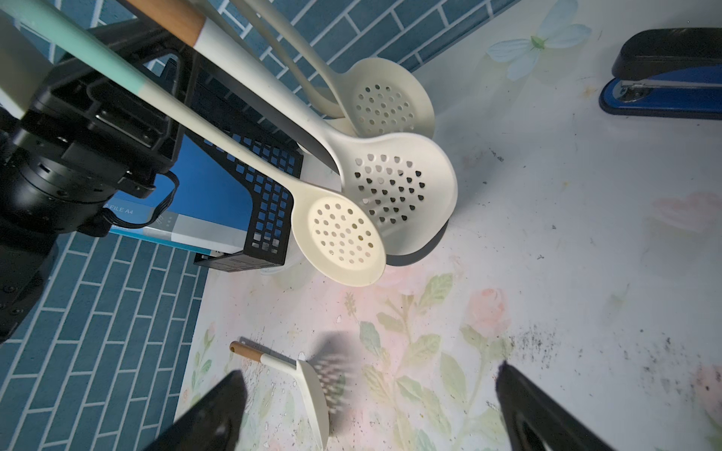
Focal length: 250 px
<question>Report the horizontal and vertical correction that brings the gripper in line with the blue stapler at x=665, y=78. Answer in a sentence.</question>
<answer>It needs 25.9 cm to the right and 10.3 cm up.</answer>
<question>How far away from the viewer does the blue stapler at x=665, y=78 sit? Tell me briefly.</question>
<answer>22.0 cm from the camera.</answer>
